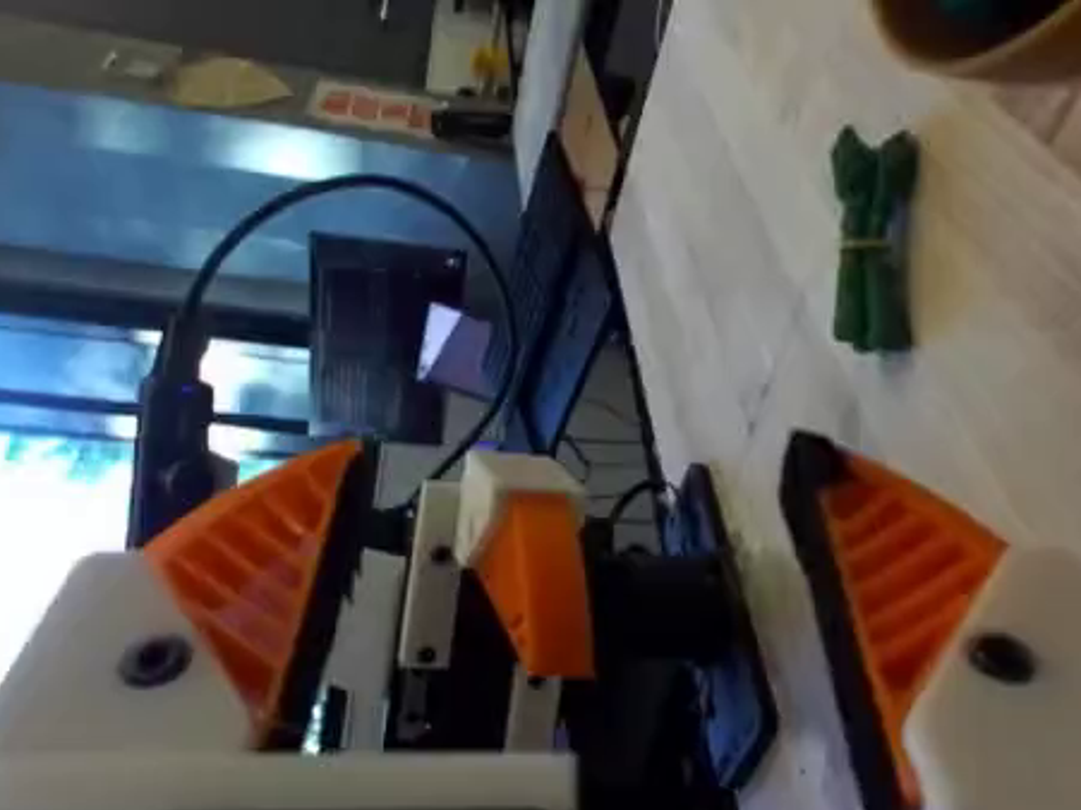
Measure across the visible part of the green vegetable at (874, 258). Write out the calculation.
True size ≈ 9.2 cm
Edges: (874, 147), (874, 353)
Apparent size = 353 − 147 = 206 px
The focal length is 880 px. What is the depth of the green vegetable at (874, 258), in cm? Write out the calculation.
Distance = focal length × true size / apparent size = 880 × 9.2 / 206 = 39.3 cm
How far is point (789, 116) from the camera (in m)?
0.526
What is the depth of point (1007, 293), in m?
0.315
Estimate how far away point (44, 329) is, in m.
3.445
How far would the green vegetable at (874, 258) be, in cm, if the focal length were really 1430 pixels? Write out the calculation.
Distance = focal length × true size / apparent size = 1430 × 9.2 / 206 = 63.9 cm
